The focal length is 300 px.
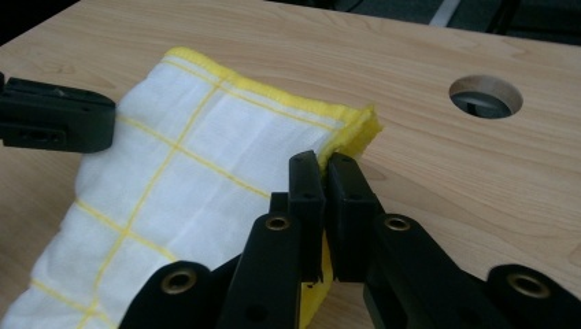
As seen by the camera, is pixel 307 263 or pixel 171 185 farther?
pixel 171 185

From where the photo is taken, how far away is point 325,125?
116 mm

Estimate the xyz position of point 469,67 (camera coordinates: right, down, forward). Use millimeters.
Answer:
(151, -81, 249)

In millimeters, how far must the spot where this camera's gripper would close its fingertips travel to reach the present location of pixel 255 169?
24

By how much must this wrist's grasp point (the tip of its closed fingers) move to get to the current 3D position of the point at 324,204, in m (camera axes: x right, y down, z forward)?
(0.000, 0.004, -0.037)

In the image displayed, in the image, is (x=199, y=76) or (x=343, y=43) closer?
(x=199, y=76)

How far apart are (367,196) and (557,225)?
15.8cm

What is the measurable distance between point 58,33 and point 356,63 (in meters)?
0.402

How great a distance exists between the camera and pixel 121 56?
336 mm

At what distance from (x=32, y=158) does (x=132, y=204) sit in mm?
198

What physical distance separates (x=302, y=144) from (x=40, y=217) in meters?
0.217

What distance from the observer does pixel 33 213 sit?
0.218 metres

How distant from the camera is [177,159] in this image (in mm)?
133

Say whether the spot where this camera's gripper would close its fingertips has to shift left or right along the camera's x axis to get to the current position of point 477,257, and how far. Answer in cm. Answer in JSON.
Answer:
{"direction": "right", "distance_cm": 9.2}

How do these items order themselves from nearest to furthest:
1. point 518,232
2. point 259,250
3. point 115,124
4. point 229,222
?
point 259,250, point 229,222, point 115,124, point 518,232

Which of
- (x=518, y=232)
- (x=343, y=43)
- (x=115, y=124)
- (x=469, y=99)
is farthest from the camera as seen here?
(x=343, y=43)

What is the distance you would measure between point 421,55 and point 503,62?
0.065 m

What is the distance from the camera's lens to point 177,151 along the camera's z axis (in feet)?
0.441

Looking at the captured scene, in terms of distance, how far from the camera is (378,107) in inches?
9.26

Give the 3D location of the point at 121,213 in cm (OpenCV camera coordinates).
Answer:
(-7.5, 2.2, 13.1)

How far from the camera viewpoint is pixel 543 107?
0.213 m

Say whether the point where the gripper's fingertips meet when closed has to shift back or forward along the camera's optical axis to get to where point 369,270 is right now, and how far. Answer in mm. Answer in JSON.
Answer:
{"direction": "back", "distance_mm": 37}

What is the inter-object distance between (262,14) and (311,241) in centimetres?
34.0

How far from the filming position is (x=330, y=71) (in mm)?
269

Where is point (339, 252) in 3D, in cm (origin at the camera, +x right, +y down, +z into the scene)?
(1.3, 2.3, 7.8)

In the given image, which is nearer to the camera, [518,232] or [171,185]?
[171,185]

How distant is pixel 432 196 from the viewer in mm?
184
